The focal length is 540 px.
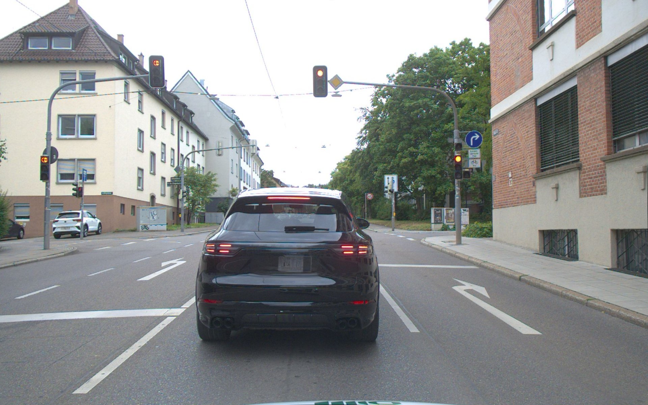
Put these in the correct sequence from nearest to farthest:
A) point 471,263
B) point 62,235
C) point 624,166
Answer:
1. point 624,166
2. point 471,263
3. point 62,235

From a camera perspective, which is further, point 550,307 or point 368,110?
point 368,110

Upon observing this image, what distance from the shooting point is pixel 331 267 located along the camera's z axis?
17.4 ft

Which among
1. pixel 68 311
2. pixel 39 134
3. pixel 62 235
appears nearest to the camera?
pixel 68 311

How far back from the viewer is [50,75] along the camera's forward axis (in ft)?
122

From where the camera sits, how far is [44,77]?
37074 millimetres

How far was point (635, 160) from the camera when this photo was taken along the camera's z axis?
36.7 ft

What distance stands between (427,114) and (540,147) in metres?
29.8

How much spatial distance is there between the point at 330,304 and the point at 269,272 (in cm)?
67

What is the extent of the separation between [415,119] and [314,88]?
24387 millimetres

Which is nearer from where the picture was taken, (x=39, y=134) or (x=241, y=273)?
(x=241, y=273)

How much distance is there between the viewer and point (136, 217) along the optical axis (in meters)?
41.1

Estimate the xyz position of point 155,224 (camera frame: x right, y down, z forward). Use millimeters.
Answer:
(-12218, 1718, 38312)

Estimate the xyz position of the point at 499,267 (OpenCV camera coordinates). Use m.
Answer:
(4.00, 1.53, 12.82)

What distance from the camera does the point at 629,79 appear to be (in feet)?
38.4

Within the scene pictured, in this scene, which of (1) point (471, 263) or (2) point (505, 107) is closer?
(1) point (471, 263)

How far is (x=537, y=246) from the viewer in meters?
16.1

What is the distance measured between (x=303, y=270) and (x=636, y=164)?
8.95 meters

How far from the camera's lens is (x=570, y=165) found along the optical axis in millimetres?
13780

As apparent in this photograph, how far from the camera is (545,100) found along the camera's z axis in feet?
51.7

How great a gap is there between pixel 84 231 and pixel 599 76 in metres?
27.0

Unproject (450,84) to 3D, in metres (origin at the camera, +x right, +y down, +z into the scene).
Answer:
(9.47, -8.53, 42.50)

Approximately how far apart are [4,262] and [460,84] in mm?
36843
